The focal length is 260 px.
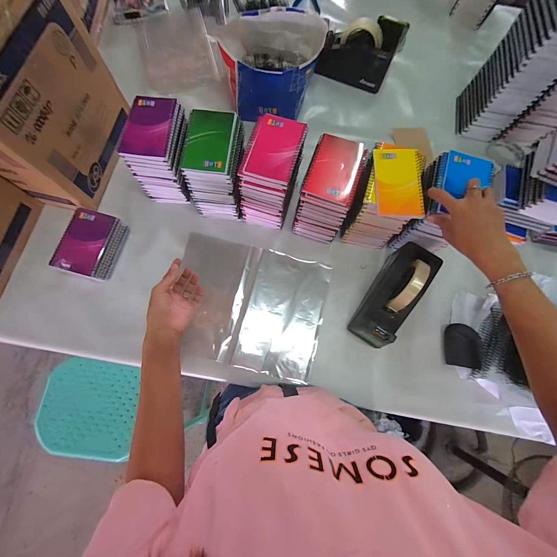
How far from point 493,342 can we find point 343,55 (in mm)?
731

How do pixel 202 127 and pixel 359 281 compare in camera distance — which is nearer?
pixel 202 127

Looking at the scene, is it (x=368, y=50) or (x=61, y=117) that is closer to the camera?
(x=61, y=117)

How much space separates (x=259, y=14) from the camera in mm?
575

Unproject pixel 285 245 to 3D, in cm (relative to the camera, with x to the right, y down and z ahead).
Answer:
(1.5, -7.5, 58.1)

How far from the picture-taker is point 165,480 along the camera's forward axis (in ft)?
1.095

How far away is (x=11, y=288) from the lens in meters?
0.525

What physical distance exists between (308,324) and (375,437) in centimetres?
28.0

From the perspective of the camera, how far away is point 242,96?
590 millimetres

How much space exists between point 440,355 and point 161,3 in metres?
1.088

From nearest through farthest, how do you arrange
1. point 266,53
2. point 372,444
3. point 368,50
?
point 372,444, point 368,50, point 266,53

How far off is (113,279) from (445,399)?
72.0 centimetres

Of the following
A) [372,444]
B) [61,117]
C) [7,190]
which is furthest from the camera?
[7,190]

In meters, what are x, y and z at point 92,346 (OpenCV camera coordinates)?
(-0.380, 0.140, 0.534)

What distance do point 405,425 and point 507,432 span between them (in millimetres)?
476

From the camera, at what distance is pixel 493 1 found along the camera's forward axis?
0.666 m

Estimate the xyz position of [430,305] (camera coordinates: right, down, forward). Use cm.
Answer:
(32.8, 5.9, 56.4)

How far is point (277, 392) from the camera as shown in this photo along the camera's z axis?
16.99 inches

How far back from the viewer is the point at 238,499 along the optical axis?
201 mm

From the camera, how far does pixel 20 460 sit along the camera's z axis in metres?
1.040

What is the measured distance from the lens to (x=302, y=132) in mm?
469

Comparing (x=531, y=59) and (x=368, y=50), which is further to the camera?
(x=368, y=50)

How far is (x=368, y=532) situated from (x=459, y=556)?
60 millimetres
